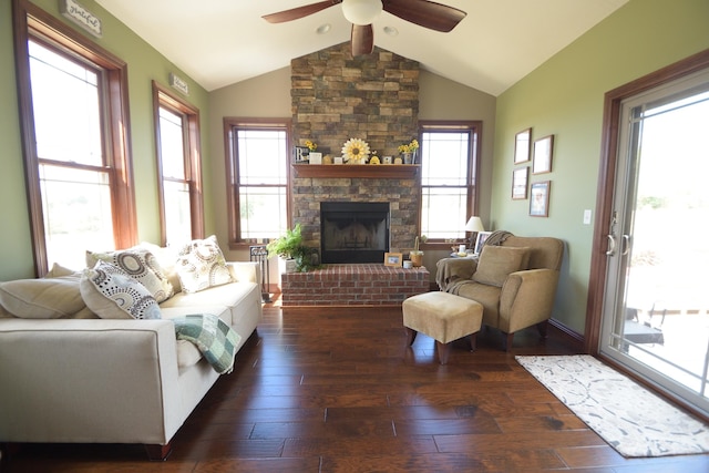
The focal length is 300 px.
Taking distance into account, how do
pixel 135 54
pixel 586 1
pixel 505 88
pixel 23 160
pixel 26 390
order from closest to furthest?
pixel 26 390, pixel 23 160, pixel 586 1, pixel 135 54, pixel 505 88

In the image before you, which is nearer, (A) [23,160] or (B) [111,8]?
(A) [23,160]

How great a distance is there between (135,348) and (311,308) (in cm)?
243

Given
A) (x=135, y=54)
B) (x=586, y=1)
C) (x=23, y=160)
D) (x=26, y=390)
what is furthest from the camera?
(x=135, y=54)

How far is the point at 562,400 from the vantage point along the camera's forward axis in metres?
1.94

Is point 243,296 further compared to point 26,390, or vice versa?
point 243,296

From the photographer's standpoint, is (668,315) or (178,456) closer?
(178,456)

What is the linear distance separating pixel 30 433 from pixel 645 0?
14.3 feet

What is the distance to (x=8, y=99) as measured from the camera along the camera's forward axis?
1.70 metres

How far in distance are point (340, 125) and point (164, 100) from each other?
2035 millimetres

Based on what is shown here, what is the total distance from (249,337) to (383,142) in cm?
294

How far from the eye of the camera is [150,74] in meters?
2.88

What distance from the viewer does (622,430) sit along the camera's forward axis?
1684mm

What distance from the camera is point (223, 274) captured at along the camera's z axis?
9.32 ft

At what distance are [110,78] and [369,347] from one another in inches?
123

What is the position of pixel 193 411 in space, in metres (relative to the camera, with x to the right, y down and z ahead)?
(-0.98, 1.07, 1.85)

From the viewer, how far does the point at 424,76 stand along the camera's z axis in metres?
4.22

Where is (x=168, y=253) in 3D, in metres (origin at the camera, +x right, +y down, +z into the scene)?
(-1.71, 0.15, 2.80)

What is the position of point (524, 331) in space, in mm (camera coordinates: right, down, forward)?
(1723, 965, 3076)

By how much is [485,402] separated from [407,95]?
3.68 metres

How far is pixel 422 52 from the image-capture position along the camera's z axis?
372 cm

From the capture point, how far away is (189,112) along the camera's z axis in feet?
12.2

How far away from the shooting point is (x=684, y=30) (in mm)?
1817
